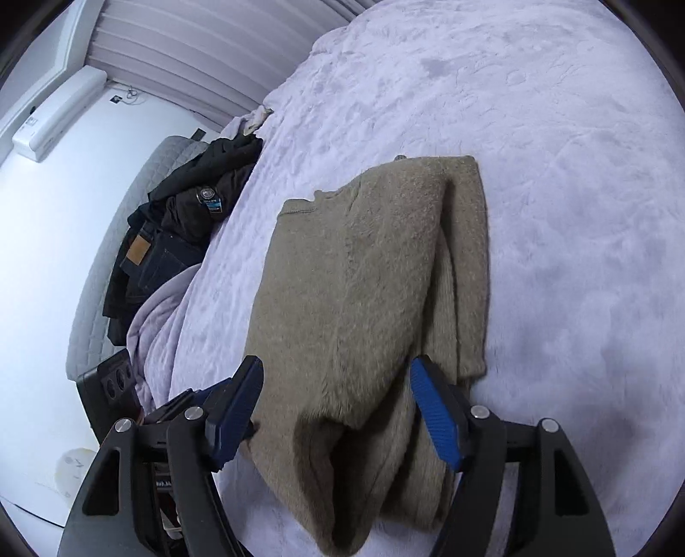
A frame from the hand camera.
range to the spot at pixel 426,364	4.1 in
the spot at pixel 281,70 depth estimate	50.1 in
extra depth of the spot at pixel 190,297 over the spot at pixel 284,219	15.3 in
